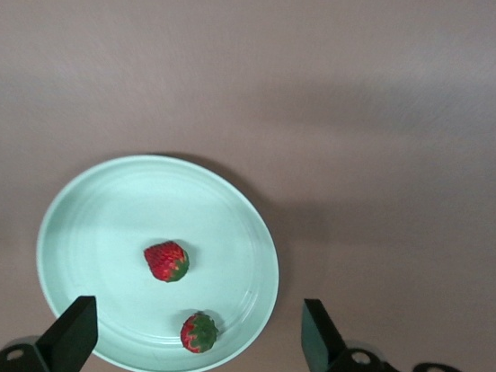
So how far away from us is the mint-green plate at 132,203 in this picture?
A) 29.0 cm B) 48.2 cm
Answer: A
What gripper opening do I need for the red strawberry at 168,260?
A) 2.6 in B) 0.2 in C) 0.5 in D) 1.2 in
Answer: D
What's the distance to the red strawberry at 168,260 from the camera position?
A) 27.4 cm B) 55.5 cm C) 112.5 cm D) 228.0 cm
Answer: A
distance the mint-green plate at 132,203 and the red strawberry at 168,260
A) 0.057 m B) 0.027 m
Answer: A
